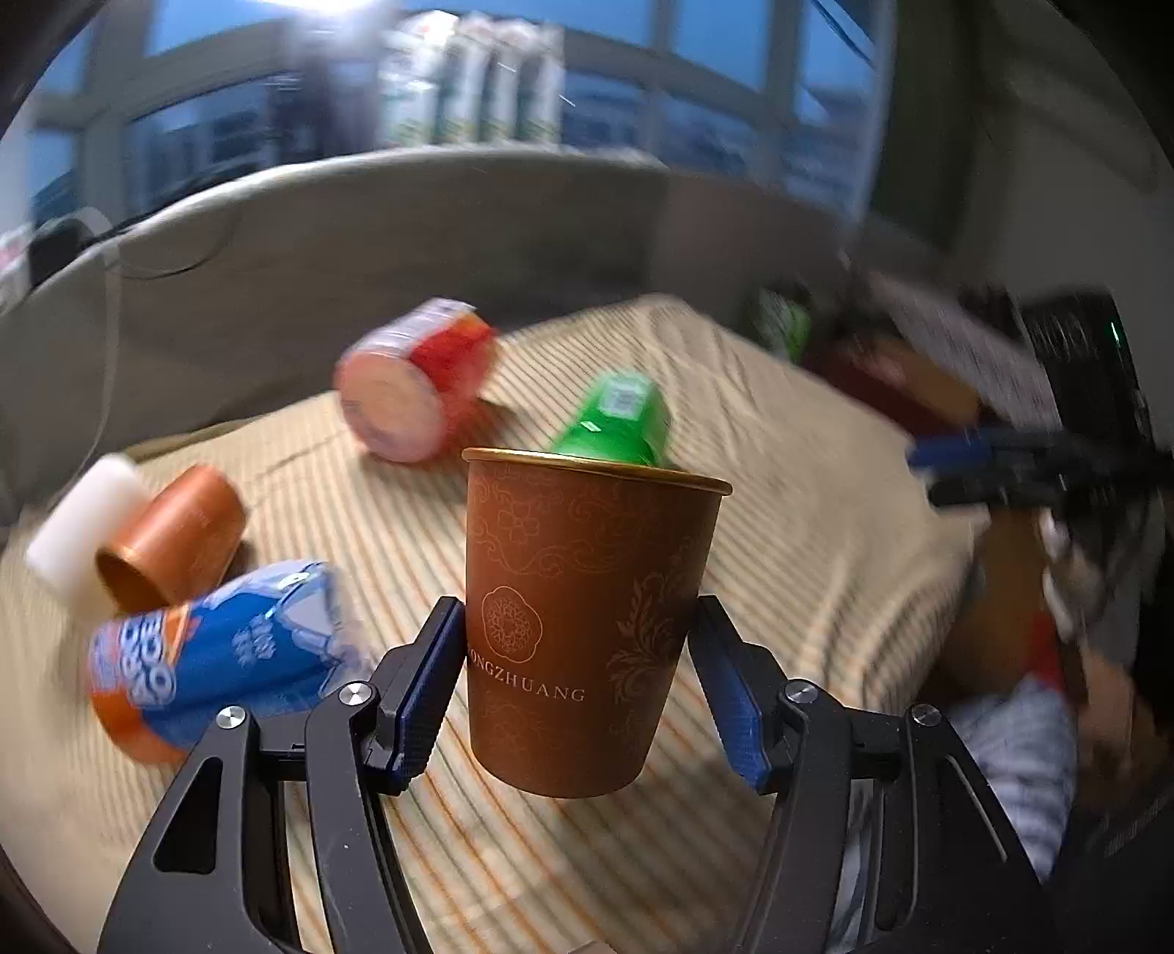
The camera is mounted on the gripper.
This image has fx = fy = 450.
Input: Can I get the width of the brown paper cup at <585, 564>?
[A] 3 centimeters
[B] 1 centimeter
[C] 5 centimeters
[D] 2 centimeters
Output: C
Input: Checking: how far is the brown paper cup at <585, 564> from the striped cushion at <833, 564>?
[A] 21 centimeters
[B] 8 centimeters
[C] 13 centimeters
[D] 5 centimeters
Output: A
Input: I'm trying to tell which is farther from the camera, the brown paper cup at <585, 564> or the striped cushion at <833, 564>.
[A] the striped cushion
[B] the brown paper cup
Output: A
